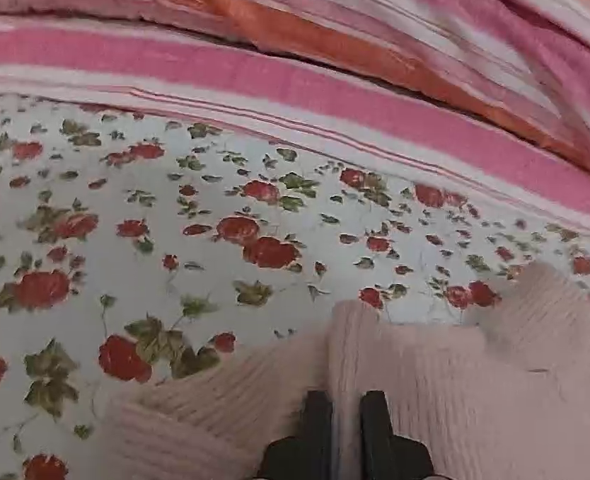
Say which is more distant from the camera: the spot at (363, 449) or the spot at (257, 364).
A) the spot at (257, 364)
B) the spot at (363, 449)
A) the spot at (257, 364)
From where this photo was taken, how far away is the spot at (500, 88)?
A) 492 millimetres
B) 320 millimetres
B) 320 millimetres
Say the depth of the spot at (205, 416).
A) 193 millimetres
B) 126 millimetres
B) 126 millimetres
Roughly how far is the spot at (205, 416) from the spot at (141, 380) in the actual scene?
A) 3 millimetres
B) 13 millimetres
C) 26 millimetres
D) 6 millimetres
C) 26 millimetres
